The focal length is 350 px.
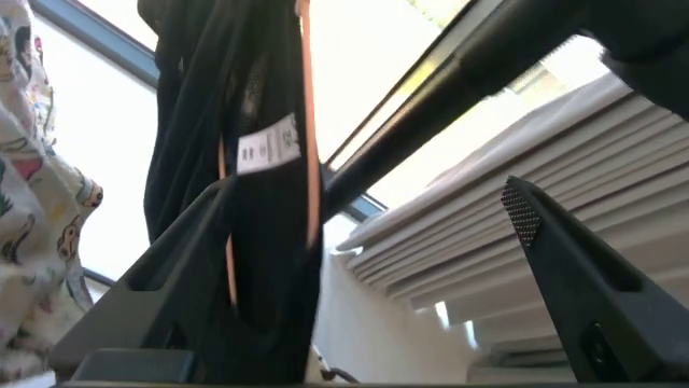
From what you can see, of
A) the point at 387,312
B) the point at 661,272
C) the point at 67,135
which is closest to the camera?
the point at 661,272

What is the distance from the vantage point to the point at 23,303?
0.996 ft

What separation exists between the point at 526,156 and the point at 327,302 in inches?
31.25

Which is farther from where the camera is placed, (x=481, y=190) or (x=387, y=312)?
(x=387, y=312)

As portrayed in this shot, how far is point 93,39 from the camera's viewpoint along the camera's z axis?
117.5cm

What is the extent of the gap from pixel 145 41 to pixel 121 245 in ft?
2.458

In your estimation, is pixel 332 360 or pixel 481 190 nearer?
pixel 481 190

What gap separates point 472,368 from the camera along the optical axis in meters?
1.388

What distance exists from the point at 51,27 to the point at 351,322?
1.404 m

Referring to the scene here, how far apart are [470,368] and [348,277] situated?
24.97 inches

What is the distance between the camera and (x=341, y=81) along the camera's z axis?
45.53 inches

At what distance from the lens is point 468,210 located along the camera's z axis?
918 mm

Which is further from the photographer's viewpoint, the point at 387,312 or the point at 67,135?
the point at 387,312

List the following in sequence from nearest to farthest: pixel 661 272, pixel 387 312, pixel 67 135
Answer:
pixel 661 272, pixel 67 135, pixel 387 312

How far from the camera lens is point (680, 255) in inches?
29.43

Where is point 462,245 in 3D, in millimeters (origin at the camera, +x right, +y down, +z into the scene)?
(348, 150, 1010)

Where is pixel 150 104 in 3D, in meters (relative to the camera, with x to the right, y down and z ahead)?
(-0.659, -0.307, 1.193)

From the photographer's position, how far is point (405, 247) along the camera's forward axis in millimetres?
1151

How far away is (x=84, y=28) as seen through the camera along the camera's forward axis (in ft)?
3.855

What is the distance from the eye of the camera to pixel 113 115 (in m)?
1.116

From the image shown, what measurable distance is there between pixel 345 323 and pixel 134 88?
108.5 cm

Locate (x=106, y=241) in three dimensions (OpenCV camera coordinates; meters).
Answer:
(-0.668, 0.138, 0.980)

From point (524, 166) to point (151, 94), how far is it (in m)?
1.195
